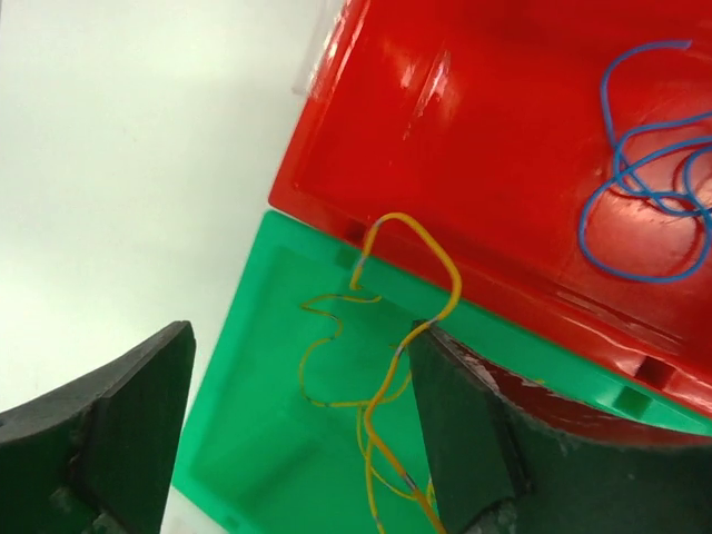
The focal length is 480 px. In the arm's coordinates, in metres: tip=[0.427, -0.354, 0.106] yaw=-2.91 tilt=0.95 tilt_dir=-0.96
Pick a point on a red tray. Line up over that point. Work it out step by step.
Red tray: at (447, 134)
Going straight down, the gripper lands at: (391, 303)
Offset right in the image ≈ 0.028 m
Offset up in the image ≈ 0.076 m
Image right, in the arm's axes = (cos(yaw), sin(yaw)) = (cos(-2.91), sin(-2.91)) = (-0.973, -0.230)
Image up, in the arm's axes = (-sin(yaw), cos(yaw)) = (0.230, -0.973)
Move = offset right × image right + offset up × image up = 0.028 × (-0.973, -0.230) + 0.076 × (0.230, -0.973) = (-0.010, -0.080) m
Target = tip + move = (0.427, -0.354) + (-0.010, -0.080) = (0.417, -0.434) m
Distance to move = √((-0.010)² + (-0.080)²) = 0.081 m
Already lined up (within 0.02 m)? 0.081 ≥ 0.02, so no
